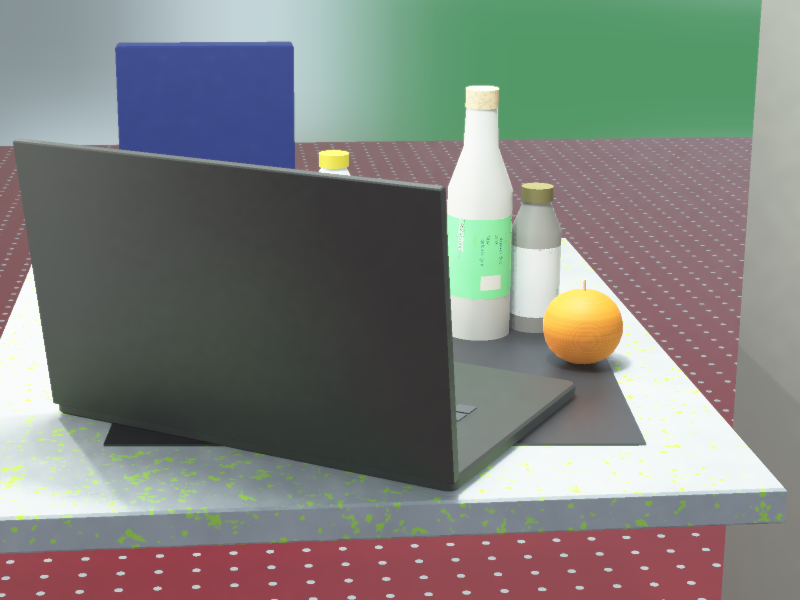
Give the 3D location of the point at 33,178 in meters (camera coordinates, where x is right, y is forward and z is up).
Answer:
(-0.278, 1.228, 0.092)

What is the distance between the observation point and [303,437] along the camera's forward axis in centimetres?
120.1

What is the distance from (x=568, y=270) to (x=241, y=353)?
645 mm

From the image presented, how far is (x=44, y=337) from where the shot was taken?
1.286 m

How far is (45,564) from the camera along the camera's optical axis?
2528 mm

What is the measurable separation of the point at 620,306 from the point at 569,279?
11.0 cm

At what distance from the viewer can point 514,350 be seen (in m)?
1.481

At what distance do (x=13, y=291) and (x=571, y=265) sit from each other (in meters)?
2.525

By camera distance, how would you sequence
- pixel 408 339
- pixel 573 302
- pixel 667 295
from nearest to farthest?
pixel 408 339 → pixel 573 302 → pixel 667 295

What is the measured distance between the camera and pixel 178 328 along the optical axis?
121.7 cm

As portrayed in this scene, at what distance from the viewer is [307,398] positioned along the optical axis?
118.5 cm

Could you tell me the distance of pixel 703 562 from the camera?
2.553 m

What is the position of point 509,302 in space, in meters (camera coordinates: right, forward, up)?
(0.103, 1.525, -0.002)

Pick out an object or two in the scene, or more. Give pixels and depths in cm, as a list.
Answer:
- bottle (534, 258): 151.4 cm

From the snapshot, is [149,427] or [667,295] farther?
[667,295]

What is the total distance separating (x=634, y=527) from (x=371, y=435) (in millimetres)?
201

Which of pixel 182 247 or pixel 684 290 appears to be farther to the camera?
pixel 684 290

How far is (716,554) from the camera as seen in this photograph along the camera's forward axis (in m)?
2.582
